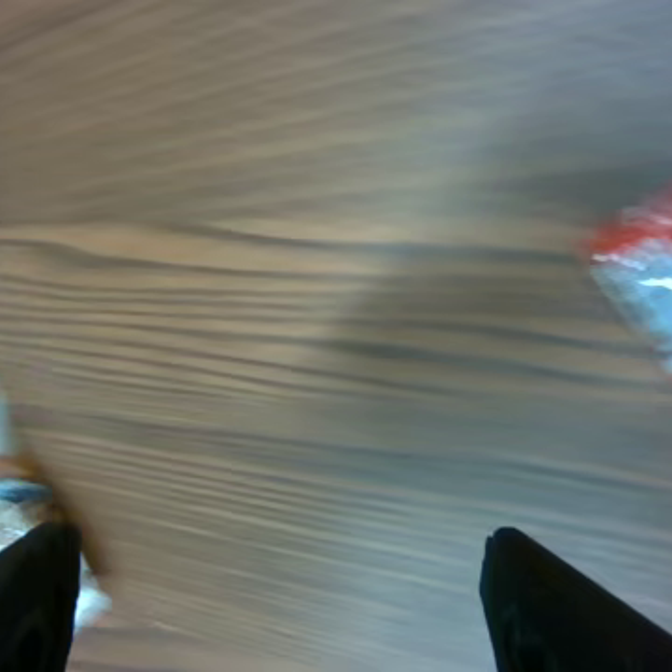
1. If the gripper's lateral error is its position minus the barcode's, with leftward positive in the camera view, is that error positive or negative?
Positive
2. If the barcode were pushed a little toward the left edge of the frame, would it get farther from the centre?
No
